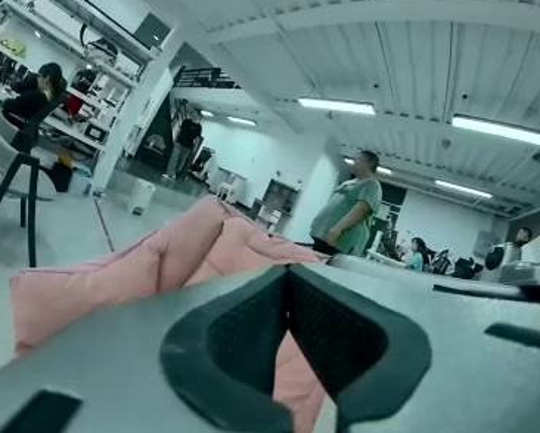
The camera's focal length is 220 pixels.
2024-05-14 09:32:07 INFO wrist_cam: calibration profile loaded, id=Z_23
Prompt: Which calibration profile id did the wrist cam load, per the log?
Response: The wrist cam loaded calibration profile Z_23.

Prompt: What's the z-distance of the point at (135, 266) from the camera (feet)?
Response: Roughly 2.0 feet.

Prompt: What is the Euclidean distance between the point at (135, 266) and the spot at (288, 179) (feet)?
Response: Roughly 14.4 feet.

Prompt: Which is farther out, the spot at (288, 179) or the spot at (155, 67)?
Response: The spot at (288, 179).

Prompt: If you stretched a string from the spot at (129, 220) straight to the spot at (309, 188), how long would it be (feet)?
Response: Roughly 11.2 feet.

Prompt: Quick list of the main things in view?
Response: gripper jaws, puffy pink fabric item, people, ceiling lights, shelving

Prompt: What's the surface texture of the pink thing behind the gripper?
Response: puffy, with seams and creases

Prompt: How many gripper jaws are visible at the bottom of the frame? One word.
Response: Two

